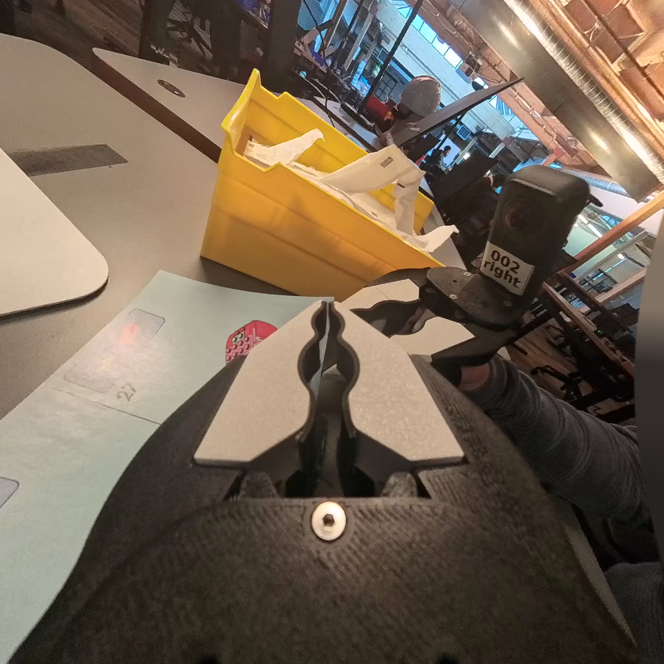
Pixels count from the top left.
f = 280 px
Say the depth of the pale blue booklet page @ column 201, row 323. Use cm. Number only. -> 19.0
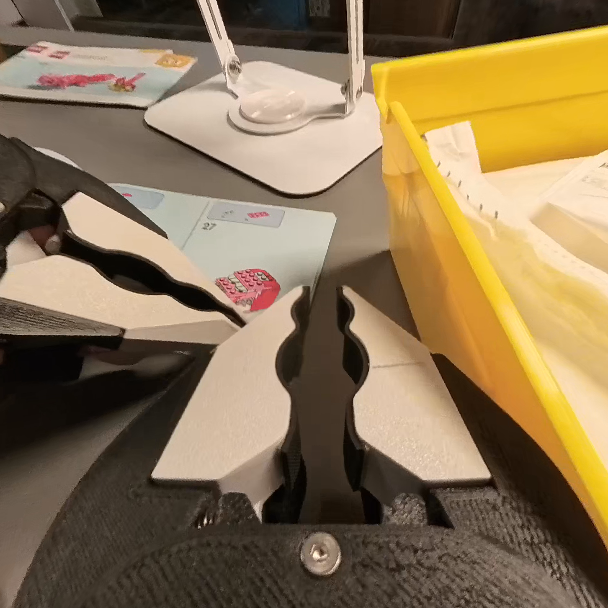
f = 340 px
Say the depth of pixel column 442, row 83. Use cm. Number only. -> 15.4
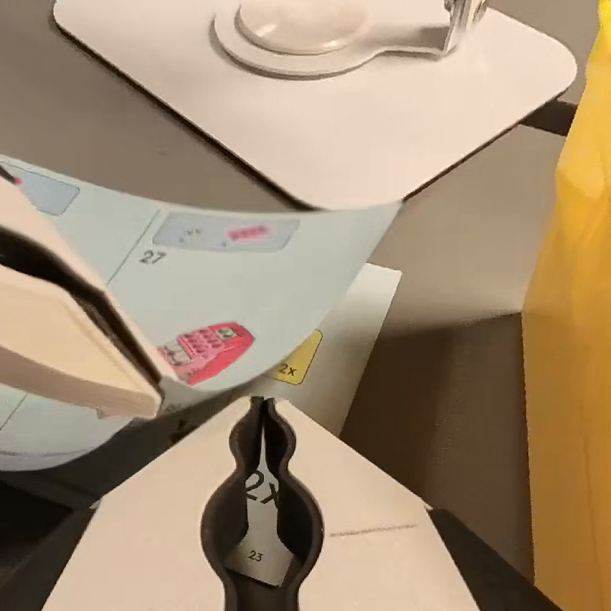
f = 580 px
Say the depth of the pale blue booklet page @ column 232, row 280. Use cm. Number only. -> 21.8
